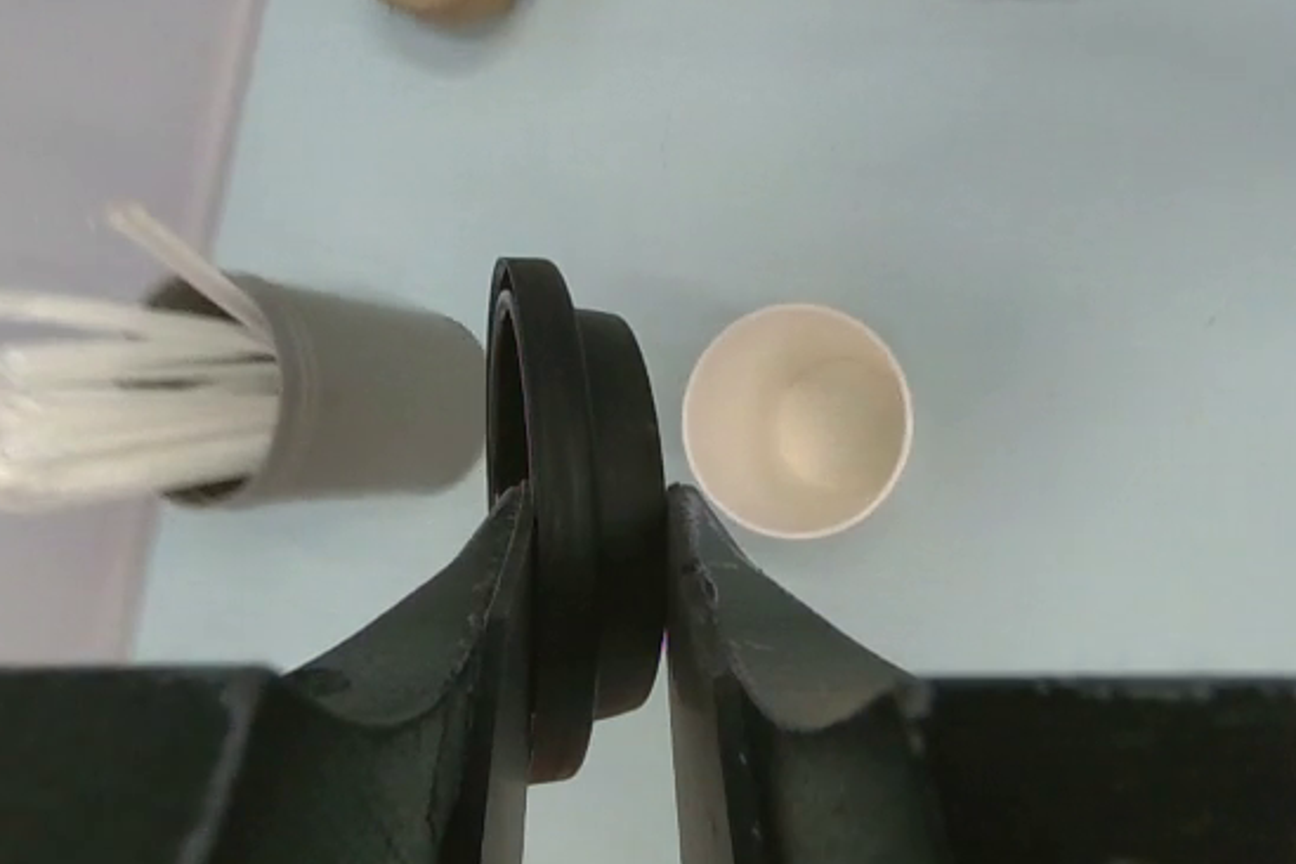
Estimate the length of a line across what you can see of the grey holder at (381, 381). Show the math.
True span ≈ 9.3 cm
Edge pixels: (318, 497), (359, 303)
Apparent span = √((359 - 318)² + (497 - 303)²) = 198 px
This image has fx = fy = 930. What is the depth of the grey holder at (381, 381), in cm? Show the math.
Depth = focal length × true span / apparent span = 930 × 9.3 / 198 = 43.7 cm
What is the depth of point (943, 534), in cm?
40.4
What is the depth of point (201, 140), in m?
0.621
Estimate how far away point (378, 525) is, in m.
0.543
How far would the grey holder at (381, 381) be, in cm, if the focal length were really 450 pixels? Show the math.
Depth = focal length × true span / apparent span = 450 × 9.3 / 198 = 21.1 cm
